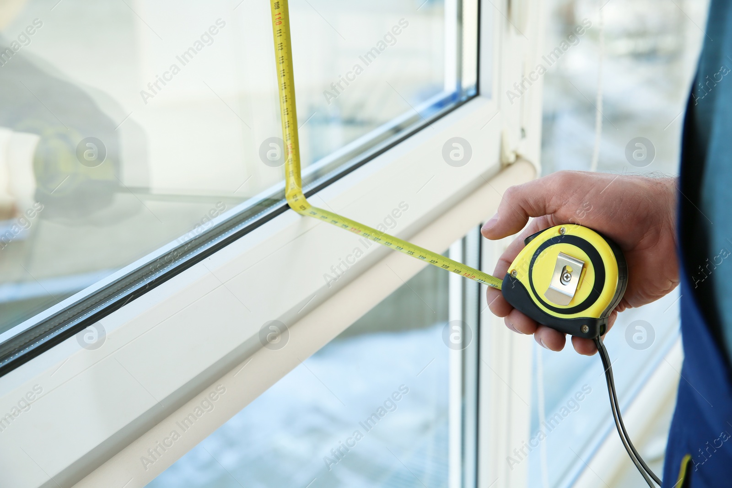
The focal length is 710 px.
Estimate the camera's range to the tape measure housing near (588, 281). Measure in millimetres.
~369 mm.
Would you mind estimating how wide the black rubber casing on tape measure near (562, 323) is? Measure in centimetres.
~6.5 cm.
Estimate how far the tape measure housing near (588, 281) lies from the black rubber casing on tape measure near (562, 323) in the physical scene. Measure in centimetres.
~3.2 cm.
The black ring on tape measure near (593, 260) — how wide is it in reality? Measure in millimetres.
~41 mm.
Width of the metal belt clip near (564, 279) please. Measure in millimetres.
~15 mm.
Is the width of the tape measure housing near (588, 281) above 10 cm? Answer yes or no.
No.
